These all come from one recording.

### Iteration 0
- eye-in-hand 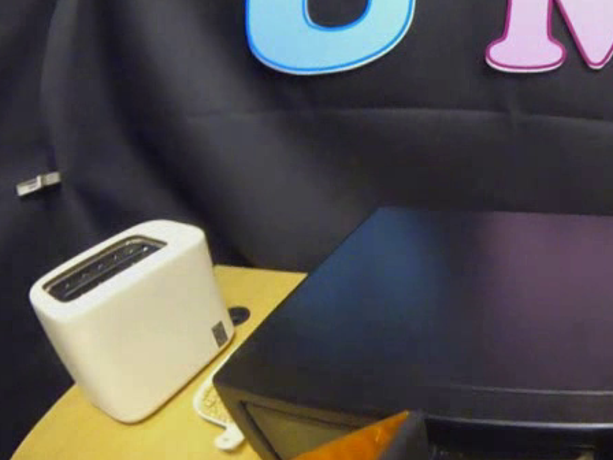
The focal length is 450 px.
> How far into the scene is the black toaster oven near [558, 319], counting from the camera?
172 mm
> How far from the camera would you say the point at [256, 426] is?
187 mm
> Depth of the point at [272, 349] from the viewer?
197 mm

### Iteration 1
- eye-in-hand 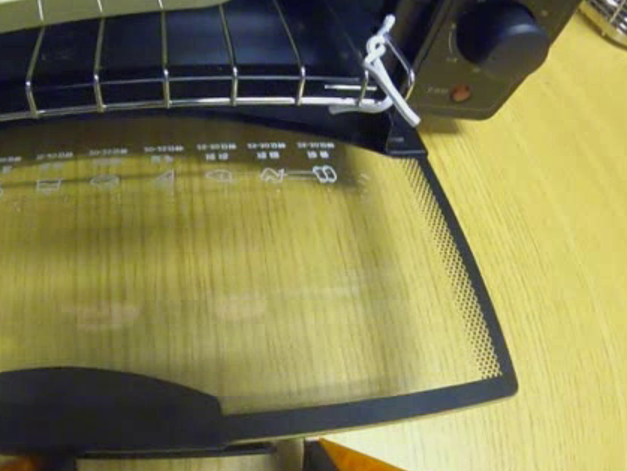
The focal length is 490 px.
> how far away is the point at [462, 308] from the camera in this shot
195 mm
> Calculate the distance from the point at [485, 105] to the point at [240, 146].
121 mm
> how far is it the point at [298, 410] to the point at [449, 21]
172 mm

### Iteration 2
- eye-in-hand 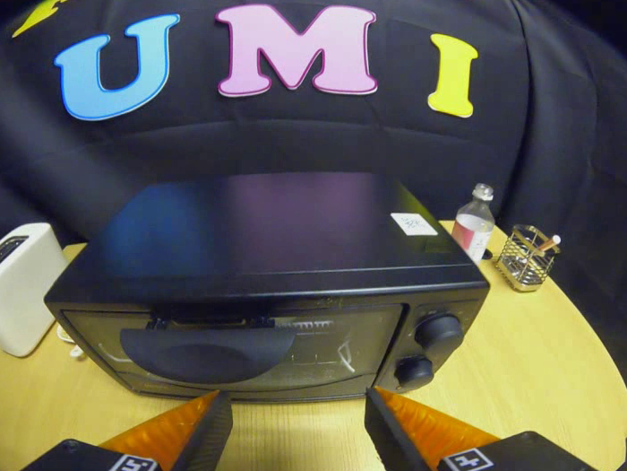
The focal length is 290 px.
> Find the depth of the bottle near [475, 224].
386 mm
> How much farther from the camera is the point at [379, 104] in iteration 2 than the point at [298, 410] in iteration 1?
464 mm
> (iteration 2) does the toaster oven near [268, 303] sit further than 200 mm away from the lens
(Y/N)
N
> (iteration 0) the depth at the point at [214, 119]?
754 mm
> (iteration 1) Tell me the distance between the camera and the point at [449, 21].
173 mm
